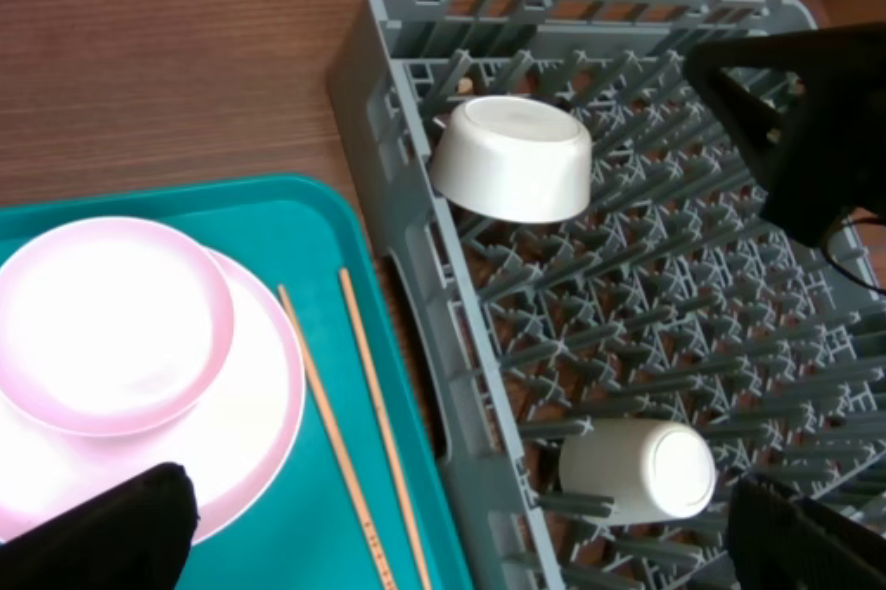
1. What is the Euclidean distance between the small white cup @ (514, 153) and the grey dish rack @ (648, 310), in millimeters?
Estimated: 203 millimeters.
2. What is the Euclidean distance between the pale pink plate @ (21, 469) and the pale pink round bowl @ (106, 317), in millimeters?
Estimated: 92 millimeters.
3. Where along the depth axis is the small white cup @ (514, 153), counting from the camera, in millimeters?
I'd say 375 millimeters.
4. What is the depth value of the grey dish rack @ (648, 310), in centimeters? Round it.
Its depth is about 49 centimeters.
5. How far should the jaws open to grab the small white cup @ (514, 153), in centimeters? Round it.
Around 11 centimeters, I'd say.
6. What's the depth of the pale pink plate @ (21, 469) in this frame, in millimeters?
The camera is 303 millimeters from the pale pink plate @ (21, 469).
